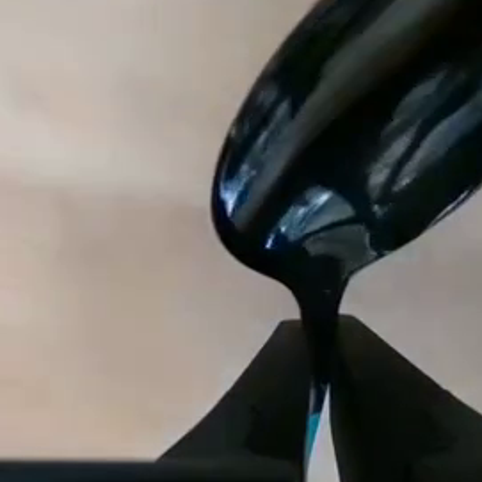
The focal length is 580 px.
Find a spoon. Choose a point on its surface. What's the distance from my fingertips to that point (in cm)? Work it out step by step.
Where the fingertips would meet: at (308, 342), depth: about 10.9 cm
Spoon: at (401, 91), depth: about 8.9 cm
Ahead = object depth - fingertip depth = 8.9 - 10.9 = -2.0 cm
Right of the fingertips: about 1.2 cm
Down from the fingertips: about -4.2 cm
Distance = sqrt(ahead^2 + right^2 + down^2) = sqrt((-2.0)^2 + 1.2^2 + (-4.2)^2) = 4.8 cm
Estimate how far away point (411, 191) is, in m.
0.09
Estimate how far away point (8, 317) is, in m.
0.17
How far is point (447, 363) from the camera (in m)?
0.15
